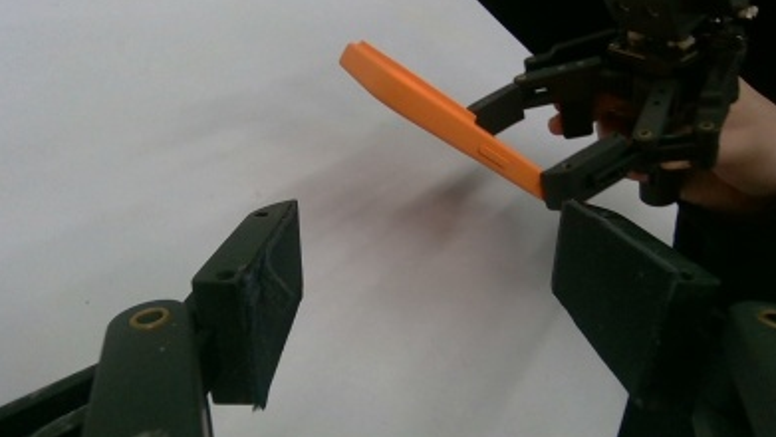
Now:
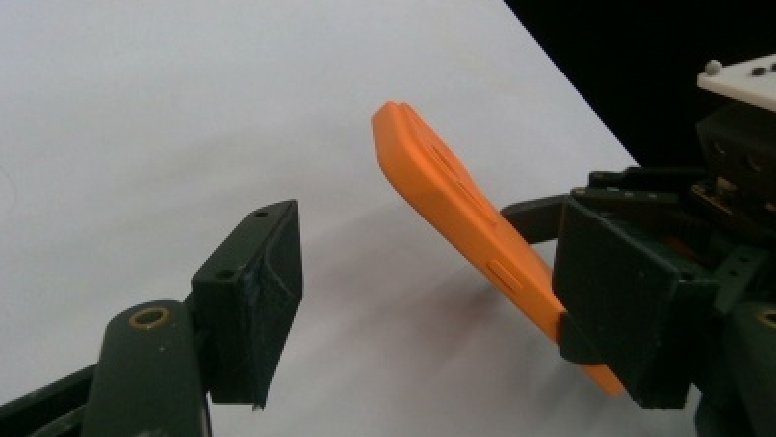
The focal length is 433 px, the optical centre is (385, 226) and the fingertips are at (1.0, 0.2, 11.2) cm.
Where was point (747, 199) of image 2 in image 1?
[653, 43]
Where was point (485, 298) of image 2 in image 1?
[465, 192]
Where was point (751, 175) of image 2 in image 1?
[652, 22]
